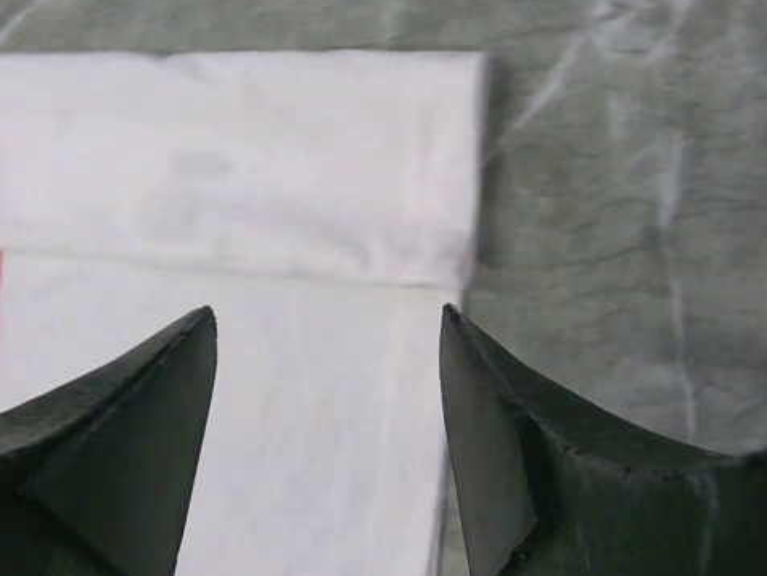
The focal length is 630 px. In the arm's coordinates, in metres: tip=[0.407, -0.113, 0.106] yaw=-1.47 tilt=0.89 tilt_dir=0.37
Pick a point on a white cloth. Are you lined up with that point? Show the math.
White cloth: pixel (287, 190)
Where the gripper would land if lowered vertically: (413, 291)
Offset right in the picture ≈ -0.051 m
Offset up in the picture ≈ 0.038 m
Picture right, in the arm's axes = (cos(yaw), sin(yaw)) = (cos(-1.47), sin(-1.47)) = (0.101, -0.995)
Picture up, in the arm's axes = (-sin(yaw), cos(yaw)) = (0.995, 0.101)
Move = offset right × picture right + offset up × picture up = -0.051 × (0.101, -0.995) + 0.038 × (0.995, 0.101) = (0.033, 0.055) m
Goal = tip + move = (0.407, -0.113) + (0.033, 0.055) = (0.440, -0.058) m
Distance to move = √(0.033² + 0.055²) = 0.064 m
Lined up (within 0.02 m)? 0.064 ≥ 0.02, so no
